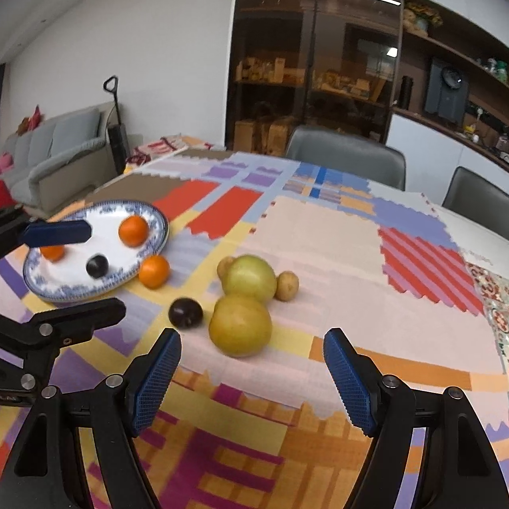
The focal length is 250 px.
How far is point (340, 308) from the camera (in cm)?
23.9
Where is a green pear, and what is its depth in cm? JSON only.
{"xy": [249, 278], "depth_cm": 20.4}
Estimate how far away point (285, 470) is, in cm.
12.1
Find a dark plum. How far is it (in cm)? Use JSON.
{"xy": [97, 266], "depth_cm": 22.7}
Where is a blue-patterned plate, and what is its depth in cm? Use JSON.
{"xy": [61, 287], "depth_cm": 21.2}
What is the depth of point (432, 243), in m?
0.37
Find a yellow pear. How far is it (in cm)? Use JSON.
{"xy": [241, 326], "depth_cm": 16.8}
